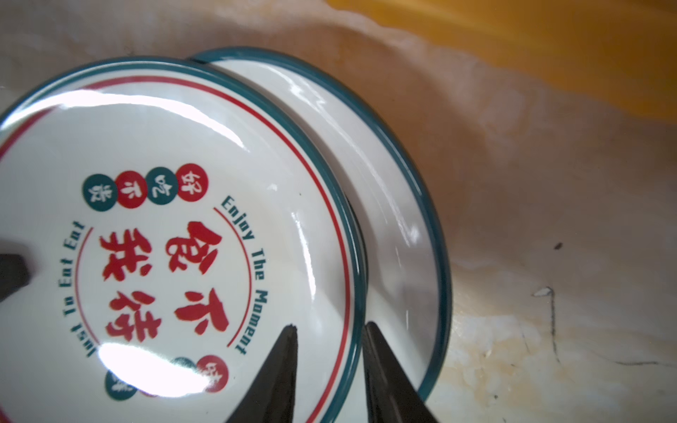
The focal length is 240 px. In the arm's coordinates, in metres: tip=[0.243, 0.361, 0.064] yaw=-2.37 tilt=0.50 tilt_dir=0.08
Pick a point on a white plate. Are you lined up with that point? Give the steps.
White plate: pixel (360, 137)
Spot straight below the gripper: (337, 316)
Gap right in the image: about 0.010 m
Gap up in the image: about 0.073 m
Image right, in the arm's axes = (cos(yaw), sin(yaw)) = (cos(-2.37), sin(-2.37)) = (-0.717, -0.697)
Image up, in the arm's axes = (-sin(yaw), cos(yaw)) = (0.697, -0.717)
Move = gap right * image right + gap up * image up = 0.010 * (-0.717, -0.697) + 0.073 * (0.697, -0.717) = (0.044, -0.059) m
Goal = tip + move = (0.243, 0.361) + (0.044, -0.059) = (0.287, 0.302) m
Length of the move = sqrt(0.044^2 + (-0.059)^2) = 0.074 m
Lined up (within 0.02 m)? 0.074 >= 0.02, so no
